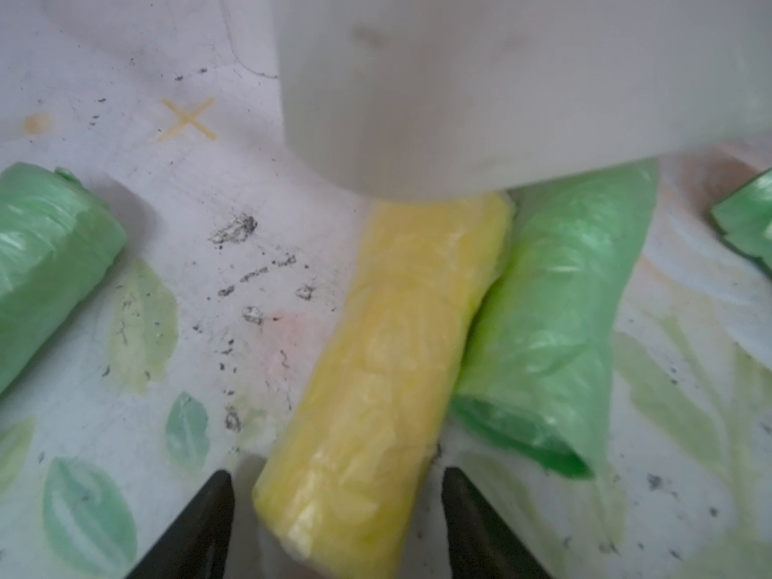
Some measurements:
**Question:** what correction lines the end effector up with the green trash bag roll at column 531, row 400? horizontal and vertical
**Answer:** right by 0.045 meters, then up by 0.032 meters

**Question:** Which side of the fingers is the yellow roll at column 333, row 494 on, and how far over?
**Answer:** left by 0.001 meters

